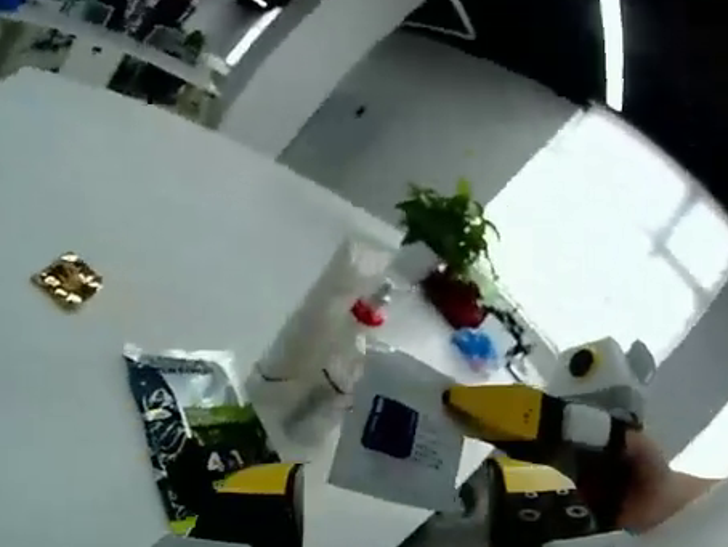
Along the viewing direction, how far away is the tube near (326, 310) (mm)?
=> 269 mm.
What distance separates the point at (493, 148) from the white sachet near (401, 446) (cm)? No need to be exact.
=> roughly 282 cm
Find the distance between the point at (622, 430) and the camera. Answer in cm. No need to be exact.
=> Its depth is about 16 cm.
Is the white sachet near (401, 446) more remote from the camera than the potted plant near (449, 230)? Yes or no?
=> no
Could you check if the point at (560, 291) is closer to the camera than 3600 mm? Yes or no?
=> yes
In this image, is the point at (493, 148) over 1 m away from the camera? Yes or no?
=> yes
